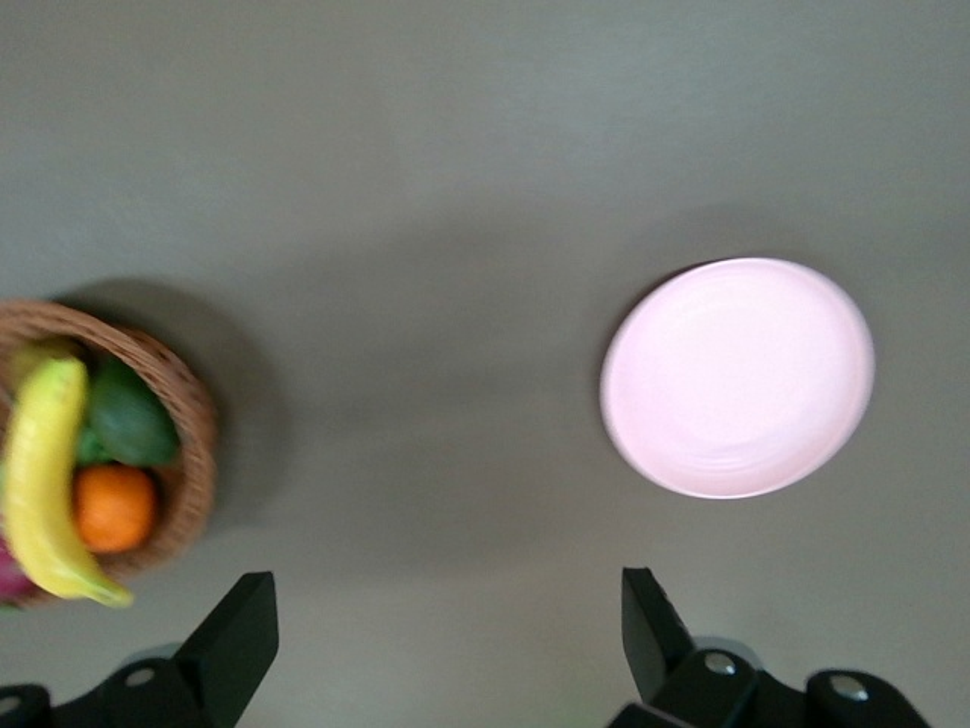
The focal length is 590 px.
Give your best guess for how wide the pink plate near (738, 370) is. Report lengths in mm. 206 mm
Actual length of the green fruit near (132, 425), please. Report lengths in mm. 83 mm
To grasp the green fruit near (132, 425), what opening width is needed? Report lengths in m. 0.056 m
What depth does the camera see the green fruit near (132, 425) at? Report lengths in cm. 44.0 cm
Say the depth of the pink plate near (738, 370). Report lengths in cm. 46.3 cm
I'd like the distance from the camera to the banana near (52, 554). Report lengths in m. 0.432 m
